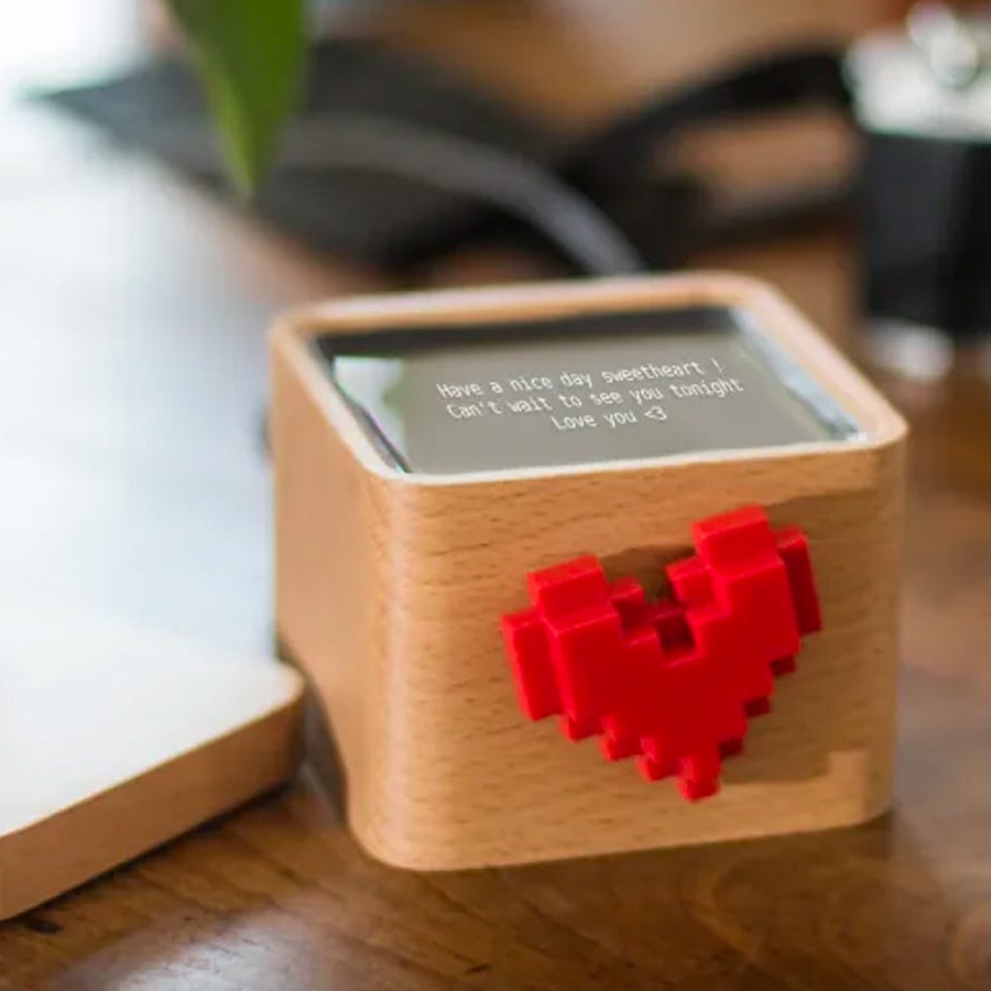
Q1. From the camera, how far is the box screen, in centimetres?
A1. 65.8 cm.

Q2. Of the beech wood box at pixel <477, 555> and the spot at pixel <910, 90>, which one is farther from the camera?
A2. I think the spot at pixel <910, 90>.

Q3. I want to know how far the heart pixel block is from the camera. (Unit: centimetres)
A3. It's 62.5 cm away.

Q4. Estimate depth: the spot at pixel <878, 537>. (Unit: centimetres)
A4. 63.7 cm from the camera.

Q5. Between the heart pixel block at pixel <667, 646> and the beech wood box at pixel <477, 555>, how far is it, in centimetres?
A5. Straight line: 3.9 cm.

Q6. How far into the scene is the spot at pixel <43, 751>, counting from the camera, in centimetres?
A6. 64.4 cm.

